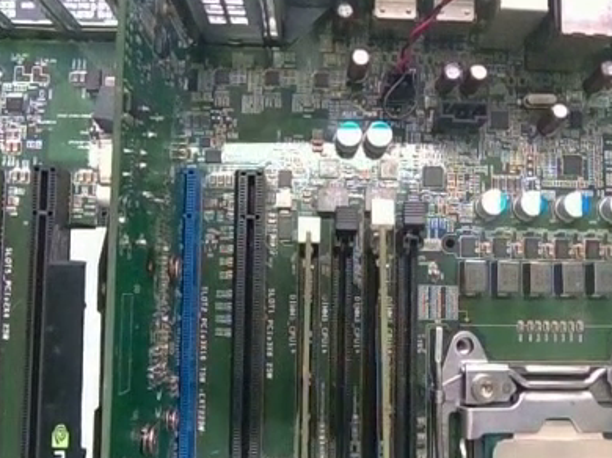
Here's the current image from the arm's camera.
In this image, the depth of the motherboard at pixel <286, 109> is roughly 8 in.
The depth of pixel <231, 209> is 8 in.
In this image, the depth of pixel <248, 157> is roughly 8 in.
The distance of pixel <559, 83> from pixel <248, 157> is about 4 in.
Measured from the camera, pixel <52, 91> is 8 in away.
